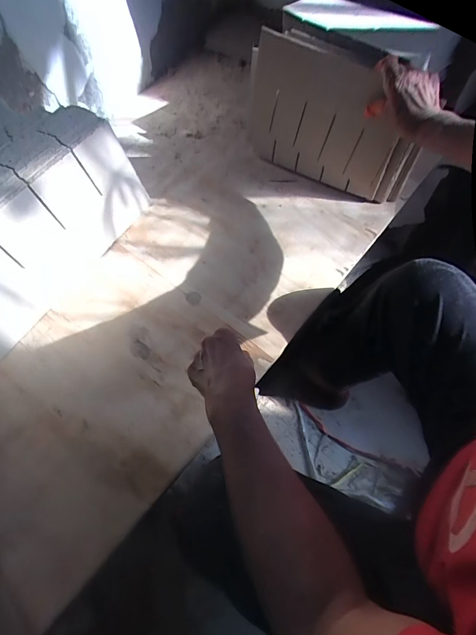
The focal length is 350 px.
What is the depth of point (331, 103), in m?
0.612
